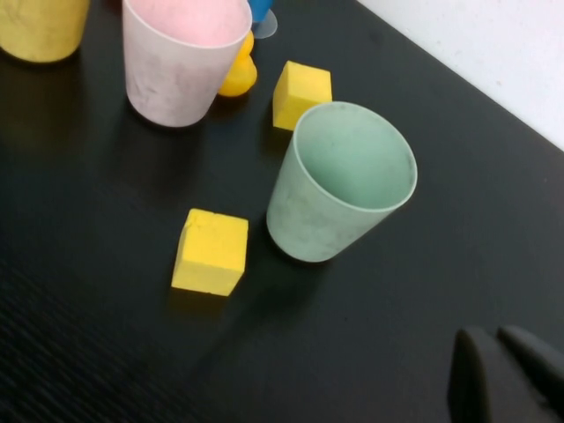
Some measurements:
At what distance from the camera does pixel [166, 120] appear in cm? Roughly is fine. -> Approx. 40 centimetres.
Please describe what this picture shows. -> The picture shows a pale green cup, a pink cup, two yellow blocks and a few partly visible objects on a dark surface.
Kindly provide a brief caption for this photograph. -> Cups and yellow blocks on a dark surface
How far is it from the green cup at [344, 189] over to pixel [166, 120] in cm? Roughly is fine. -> Approx. 14 centimetres.
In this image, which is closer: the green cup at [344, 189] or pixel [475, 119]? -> The green cup at [344, 189].
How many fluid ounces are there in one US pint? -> One US pint contains 16 US fluid ounces.
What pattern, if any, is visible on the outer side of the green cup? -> None; it is plain
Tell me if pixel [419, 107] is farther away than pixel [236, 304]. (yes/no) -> Yes.
